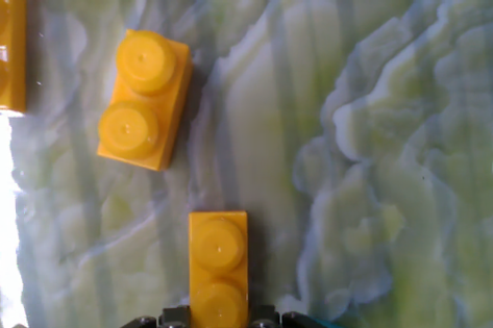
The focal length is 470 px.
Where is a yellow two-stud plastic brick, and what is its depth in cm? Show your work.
Position in the image: (139, 121)
Edge pixels: (129, 162), (161, 35)
Apparent size = sqrt((161 - 129)**2 + (162 - 35)**2) = 131 px
Real size ~ 5.8 cm
Depth = focal length * real size / apparent size = 470 * 5.8 / 131 = 20.8 cm
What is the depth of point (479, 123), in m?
0.269
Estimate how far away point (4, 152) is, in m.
0.263
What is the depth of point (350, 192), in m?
0.270
